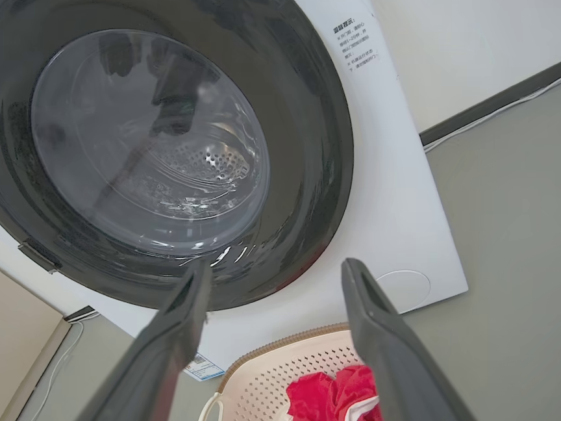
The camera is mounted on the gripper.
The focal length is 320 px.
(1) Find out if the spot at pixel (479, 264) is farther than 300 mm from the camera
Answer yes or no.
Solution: yes
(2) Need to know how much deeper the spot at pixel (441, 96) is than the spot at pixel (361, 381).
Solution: 592 mm
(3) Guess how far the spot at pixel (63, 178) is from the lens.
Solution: 452 mm
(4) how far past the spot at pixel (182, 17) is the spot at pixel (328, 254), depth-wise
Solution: 199 mm
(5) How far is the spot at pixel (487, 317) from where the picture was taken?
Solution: 550 mm
